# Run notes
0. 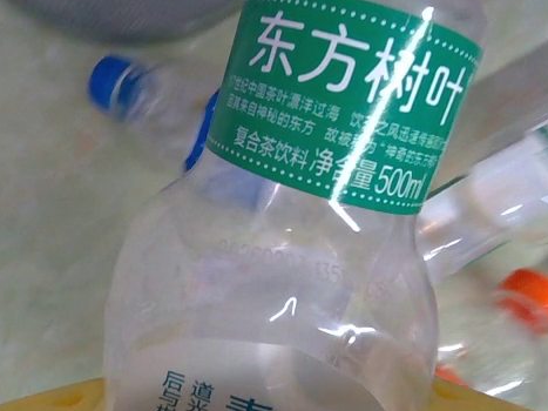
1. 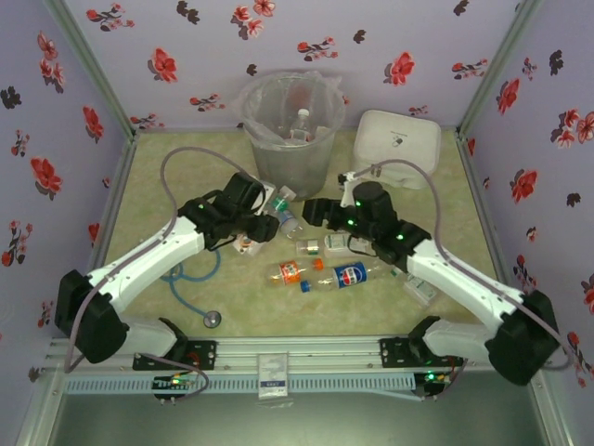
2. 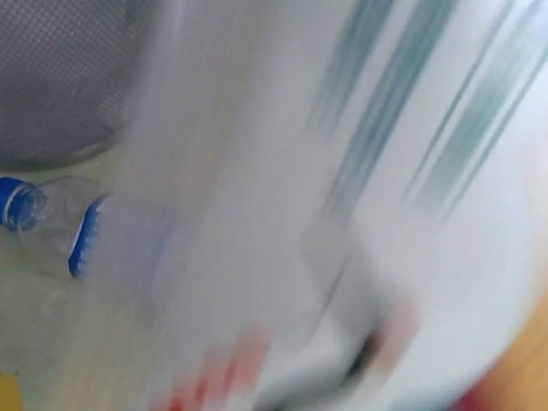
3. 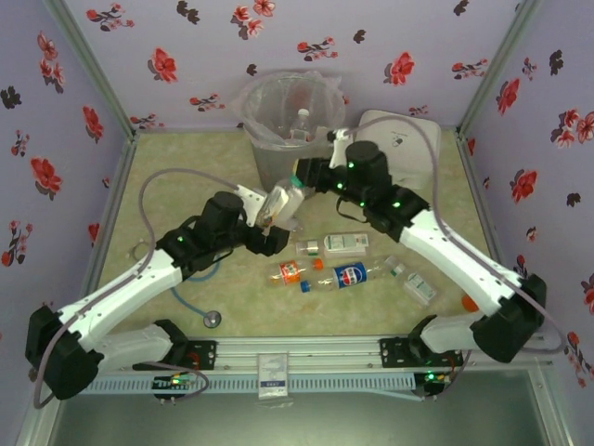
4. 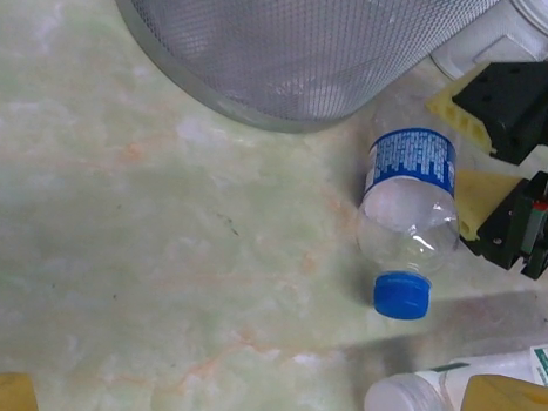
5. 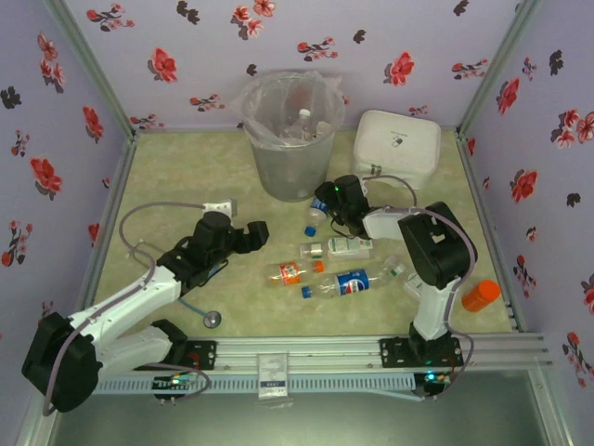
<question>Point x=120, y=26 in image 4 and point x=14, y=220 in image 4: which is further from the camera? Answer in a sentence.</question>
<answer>That would be point x=120, y=26 in image 4.</answer>
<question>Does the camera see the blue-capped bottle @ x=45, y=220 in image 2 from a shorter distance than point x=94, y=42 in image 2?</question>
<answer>Nope</answer>
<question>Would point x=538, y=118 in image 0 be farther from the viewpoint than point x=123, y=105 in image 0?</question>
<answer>Yep</answer>
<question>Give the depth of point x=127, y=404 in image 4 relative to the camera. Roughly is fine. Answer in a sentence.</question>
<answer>The depth is 199mm.</answer>
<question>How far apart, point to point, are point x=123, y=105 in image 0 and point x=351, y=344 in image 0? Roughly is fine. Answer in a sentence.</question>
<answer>My estimate is 205mm.</answer>
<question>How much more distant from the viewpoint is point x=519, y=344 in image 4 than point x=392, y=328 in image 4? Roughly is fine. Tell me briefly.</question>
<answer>About 54mm.</answer>
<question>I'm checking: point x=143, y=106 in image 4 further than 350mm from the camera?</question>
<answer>Nope</answer>
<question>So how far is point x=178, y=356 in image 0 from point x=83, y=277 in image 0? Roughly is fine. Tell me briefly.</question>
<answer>About 199mm.</answer>
